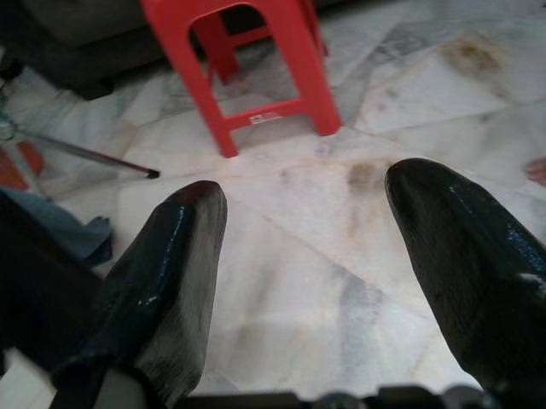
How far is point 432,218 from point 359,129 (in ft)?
2.721

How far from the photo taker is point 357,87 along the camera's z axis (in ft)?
3.026

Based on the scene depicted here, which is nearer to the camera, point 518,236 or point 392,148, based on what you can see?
point 518,236

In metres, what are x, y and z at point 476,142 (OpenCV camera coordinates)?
(0.457, -0.133, 0.783)

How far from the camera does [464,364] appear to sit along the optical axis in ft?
0.226

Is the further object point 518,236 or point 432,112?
point 432,112

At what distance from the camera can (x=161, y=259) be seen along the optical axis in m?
0.060

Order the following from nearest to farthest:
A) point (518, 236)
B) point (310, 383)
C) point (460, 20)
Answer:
point (518, 236), point (310, 383), point (460, 20)

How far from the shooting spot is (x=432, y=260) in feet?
0.256

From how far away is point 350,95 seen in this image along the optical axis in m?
0.918

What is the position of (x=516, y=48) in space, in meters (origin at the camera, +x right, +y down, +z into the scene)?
(0.581, -0.368, 0.833)

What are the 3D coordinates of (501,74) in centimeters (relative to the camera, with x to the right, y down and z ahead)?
(53.8, -30.3, 82.2)

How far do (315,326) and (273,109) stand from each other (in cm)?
49.0

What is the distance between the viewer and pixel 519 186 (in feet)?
2.395

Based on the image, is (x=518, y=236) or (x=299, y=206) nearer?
(x=518, y=236)

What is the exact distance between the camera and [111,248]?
0.943 m

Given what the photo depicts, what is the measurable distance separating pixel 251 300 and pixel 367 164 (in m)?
0.410

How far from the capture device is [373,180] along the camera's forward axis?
795 millimetres

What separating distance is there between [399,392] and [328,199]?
762 mm

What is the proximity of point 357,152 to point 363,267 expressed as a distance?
0.288 m

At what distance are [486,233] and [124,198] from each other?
1.068 metres

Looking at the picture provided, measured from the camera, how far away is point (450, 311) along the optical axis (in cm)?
7.2

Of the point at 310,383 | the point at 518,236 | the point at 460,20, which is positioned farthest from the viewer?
the point at 460,20
